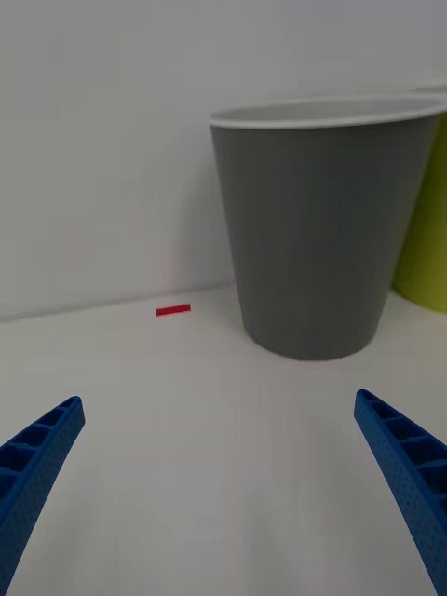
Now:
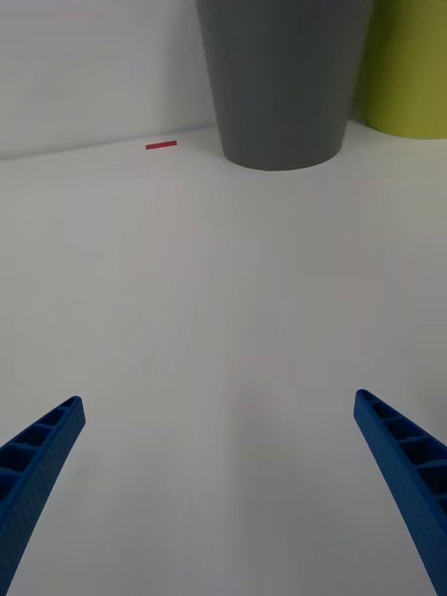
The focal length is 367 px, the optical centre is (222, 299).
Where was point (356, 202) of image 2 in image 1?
hidden
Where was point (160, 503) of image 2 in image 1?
out of view
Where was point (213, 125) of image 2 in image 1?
[230, 283]
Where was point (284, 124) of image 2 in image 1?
[322, 322]
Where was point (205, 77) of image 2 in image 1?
[224, 242]
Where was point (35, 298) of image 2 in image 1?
out of view
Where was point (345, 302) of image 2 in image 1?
out of view
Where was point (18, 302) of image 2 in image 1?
out of view
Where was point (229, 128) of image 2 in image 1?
[256, 314]
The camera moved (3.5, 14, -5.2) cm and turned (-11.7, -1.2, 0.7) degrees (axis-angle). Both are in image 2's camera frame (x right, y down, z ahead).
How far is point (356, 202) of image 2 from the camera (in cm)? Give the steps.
In image 1: hidden, so can't triangulate
Depth by eye: about 36.4 cm
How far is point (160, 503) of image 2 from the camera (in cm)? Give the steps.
In image 1: out of view, so can't triangulate
Depth by eye: about 16.9 cm
